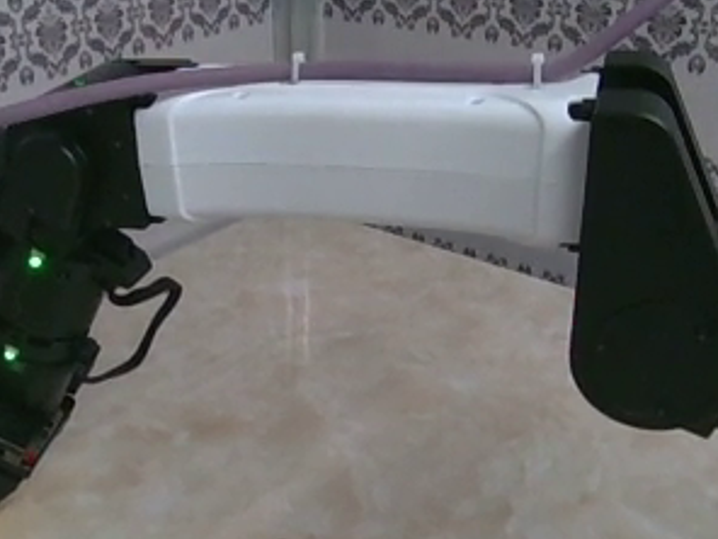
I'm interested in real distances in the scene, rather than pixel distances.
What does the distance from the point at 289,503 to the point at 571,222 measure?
27.7 cm

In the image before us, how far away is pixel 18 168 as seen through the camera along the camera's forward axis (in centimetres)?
40.5

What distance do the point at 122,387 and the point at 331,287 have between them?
0.218m

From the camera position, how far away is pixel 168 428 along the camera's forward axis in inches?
24.56

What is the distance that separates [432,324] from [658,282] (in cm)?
41.6

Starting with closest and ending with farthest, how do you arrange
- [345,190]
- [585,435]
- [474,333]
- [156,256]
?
[345,190] < [585,435] < [474,333] < [156,256]

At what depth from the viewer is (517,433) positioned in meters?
0.629

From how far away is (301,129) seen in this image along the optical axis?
378mm

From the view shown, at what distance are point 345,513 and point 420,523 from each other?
44mm

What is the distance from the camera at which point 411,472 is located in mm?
589

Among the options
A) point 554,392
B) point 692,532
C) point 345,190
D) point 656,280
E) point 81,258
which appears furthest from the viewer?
point 554,392

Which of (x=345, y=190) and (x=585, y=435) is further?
(x=585, y=435)

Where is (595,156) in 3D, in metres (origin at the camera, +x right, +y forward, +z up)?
(0.080, 0.339, 0.037)

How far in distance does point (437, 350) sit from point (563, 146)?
38.6cm

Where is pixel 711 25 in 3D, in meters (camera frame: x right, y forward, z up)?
(0.262, 0.761, 0.180)

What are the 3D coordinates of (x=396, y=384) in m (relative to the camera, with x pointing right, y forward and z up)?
(0.026, 0.679, -0.083)

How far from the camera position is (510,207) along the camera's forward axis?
369 millimetres

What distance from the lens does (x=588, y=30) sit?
820 millimetres

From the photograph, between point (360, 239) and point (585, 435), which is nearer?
point (585, 435)

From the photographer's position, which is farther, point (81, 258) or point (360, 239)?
point (360, 239)

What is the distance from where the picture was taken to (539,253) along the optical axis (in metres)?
0.926

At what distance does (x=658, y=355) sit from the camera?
1.181 ft

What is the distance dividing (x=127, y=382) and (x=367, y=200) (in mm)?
353
